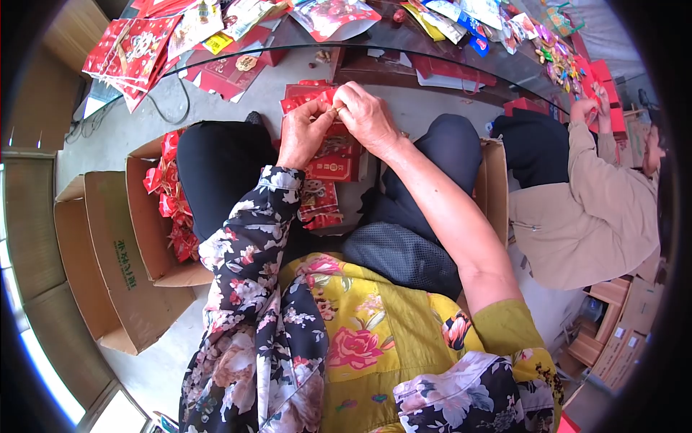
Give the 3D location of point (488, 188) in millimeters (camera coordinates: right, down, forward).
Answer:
(547, -68, 659)

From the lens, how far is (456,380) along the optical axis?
12.2 cm

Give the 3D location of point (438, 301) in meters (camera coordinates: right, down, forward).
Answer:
(0.144, 0.132, 0.268)

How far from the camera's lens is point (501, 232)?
0.575 metres

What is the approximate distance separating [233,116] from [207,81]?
0.222 metres

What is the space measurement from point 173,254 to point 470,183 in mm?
817

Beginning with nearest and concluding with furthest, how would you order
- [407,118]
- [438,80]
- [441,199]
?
[441,199] → [438,80] → [407,118]

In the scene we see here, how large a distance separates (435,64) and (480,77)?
0.193m

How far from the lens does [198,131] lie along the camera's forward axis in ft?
0.870

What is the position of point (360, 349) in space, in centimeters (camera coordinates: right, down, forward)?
(2.7, 15.7, 20.9)

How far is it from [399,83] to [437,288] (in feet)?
2.246

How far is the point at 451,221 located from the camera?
280 mm

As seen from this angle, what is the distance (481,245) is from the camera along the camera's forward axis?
0.818 ft

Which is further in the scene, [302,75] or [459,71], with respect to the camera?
[302,75]

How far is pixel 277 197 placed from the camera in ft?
0.932

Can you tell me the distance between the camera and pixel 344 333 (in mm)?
221

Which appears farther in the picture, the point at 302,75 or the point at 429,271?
the point at 302,75

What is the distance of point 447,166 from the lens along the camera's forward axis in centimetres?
30.8

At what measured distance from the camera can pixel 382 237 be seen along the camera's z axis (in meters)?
0.354

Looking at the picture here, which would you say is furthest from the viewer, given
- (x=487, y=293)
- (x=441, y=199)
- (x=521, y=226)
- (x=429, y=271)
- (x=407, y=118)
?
(x=407, y=118)

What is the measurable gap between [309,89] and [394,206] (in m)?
0.388

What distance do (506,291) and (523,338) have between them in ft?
0.227

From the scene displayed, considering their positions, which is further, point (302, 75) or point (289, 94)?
point (302, 75)
